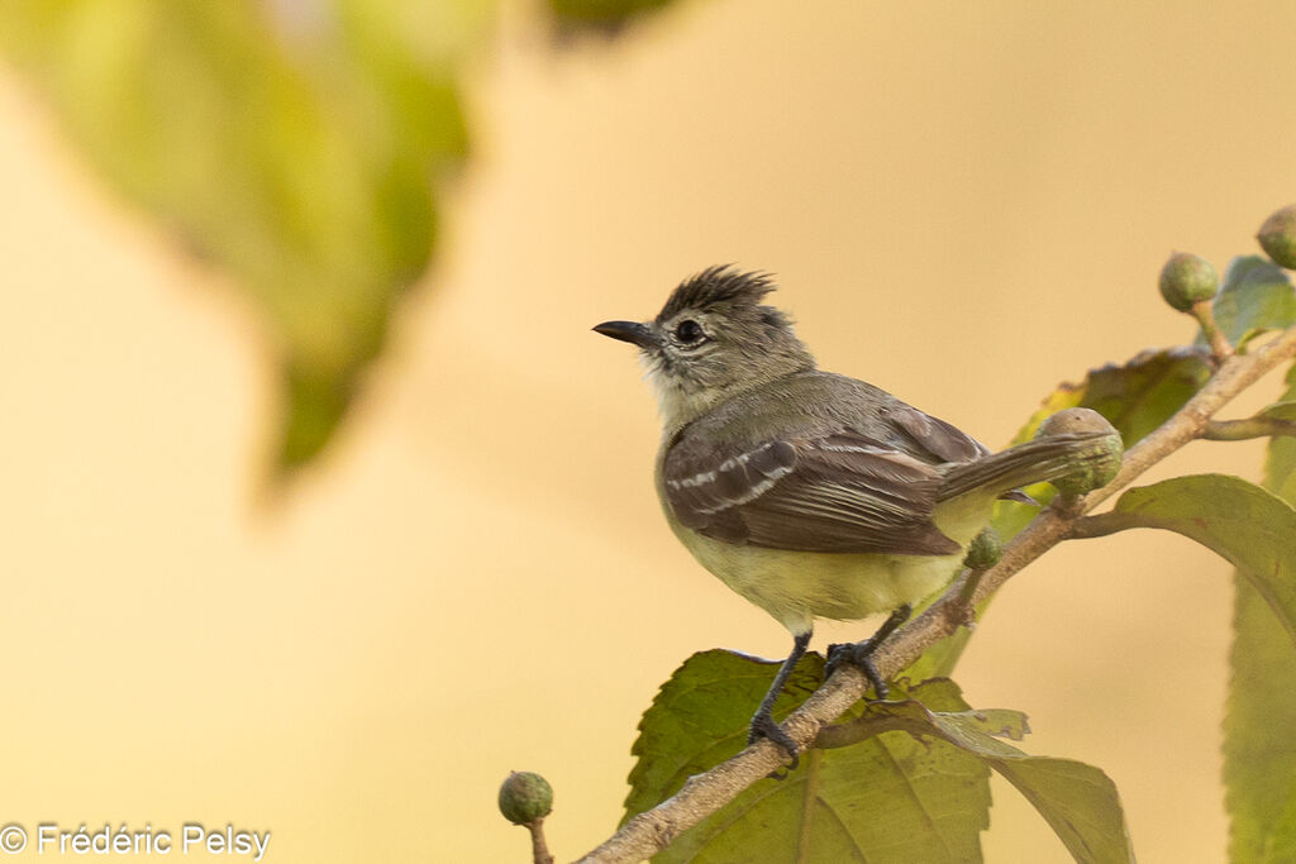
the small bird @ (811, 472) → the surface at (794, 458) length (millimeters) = 8
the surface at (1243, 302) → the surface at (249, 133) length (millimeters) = 169
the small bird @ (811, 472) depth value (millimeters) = 338
